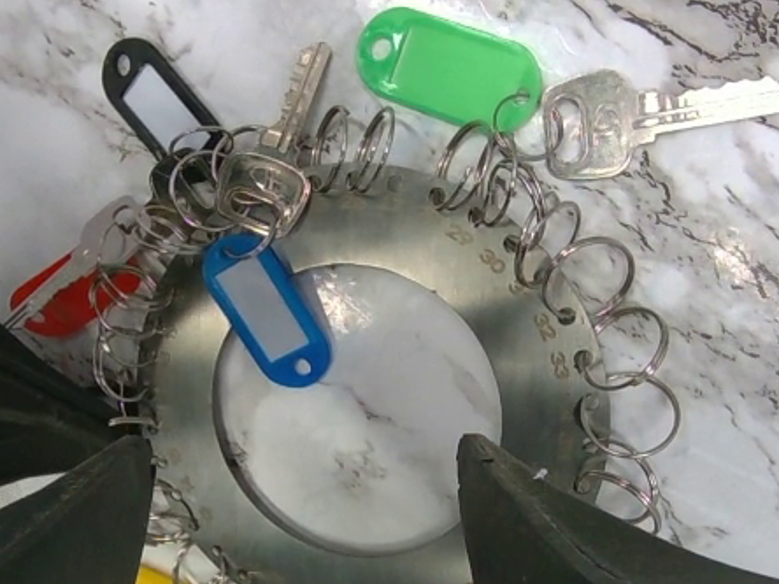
(1) I want to add a text label beside the silver key seen at column 618, row 120 on its side away from the gripper. Should it go to the right or left of the silver key seen at column 618, row 120?
Solution: right
(2) In a mirror-image copy of this picture, where would the blue tag seen at column 272, row 318 be relative to the silver key seen at column 618, row 120: right or left?
Solution: right
(3) To carry something from the blue tag seen at column 272, row 318 over to the green tag seen at column 448, row 69, which direction in the camera image does the arm travel, right or left?
Solution: right
